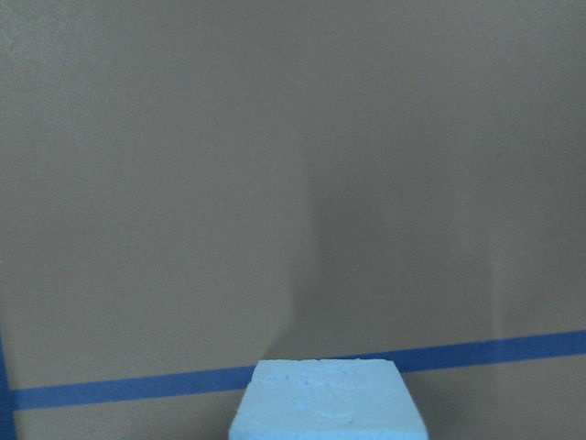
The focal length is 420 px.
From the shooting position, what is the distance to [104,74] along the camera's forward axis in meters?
0.187

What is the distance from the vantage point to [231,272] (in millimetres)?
187

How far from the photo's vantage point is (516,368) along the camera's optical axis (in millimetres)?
180

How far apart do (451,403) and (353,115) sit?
13.0cm

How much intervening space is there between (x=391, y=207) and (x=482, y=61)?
7.0cm

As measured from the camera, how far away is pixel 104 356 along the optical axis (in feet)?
0.635

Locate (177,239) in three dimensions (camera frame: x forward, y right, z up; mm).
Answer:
(188, -51, -8)

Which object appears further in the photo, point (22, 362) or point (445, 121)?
point (22, 362)

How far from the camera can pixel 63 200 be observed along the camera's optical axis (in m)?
0.192

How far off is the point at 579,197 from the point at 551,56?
0.059 m

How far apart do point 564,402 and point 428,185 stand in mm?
109

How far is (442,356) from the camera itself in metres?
0.182

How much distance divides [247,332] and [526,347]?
0.119 meters

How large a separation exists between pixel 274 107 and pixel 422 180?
70 millimetres

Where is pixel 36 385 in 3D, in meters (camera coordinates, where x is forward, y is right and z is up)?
(0.197, -0.120, -0.076)

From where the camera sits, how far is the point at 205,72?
0.184m

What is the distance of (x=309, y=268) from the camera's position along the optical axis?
184mm

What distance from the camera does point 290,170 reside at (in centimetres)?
18.3

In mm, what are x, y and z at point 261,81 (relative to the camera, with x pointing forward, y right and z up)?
(182, -14, 60)
